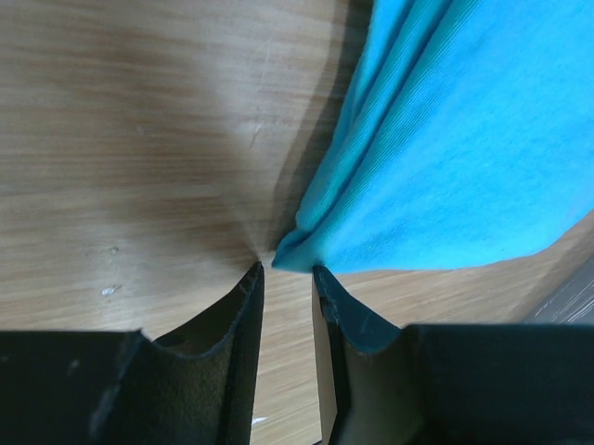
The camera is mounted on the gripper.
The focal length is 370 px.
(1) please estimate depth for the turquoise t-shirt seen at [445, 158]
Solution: Approximately 12.4 cm.
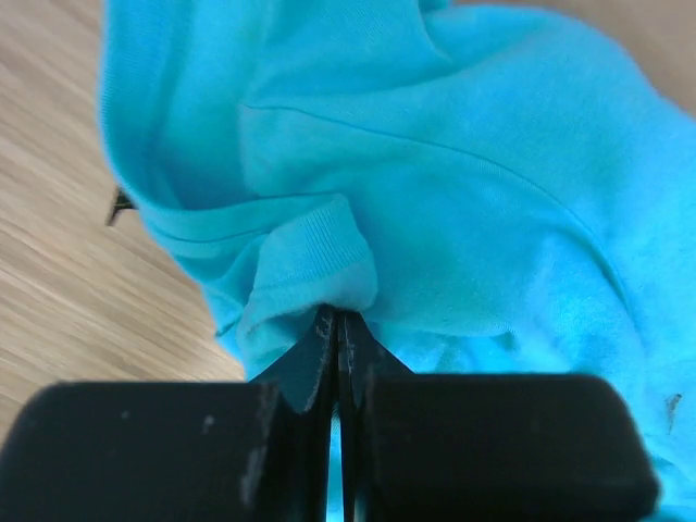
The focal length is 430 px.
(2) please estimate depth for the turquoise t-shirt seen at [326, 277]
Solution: Approximately 13.4 cm.
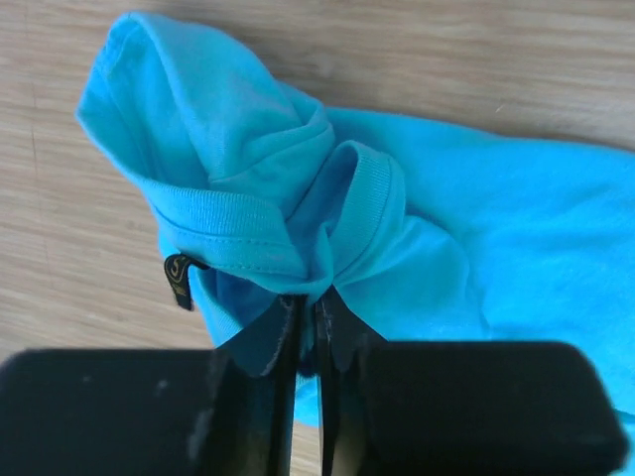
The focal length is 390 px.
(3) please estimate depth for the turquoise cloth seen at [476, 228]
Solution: Approximately 15.5 cm.
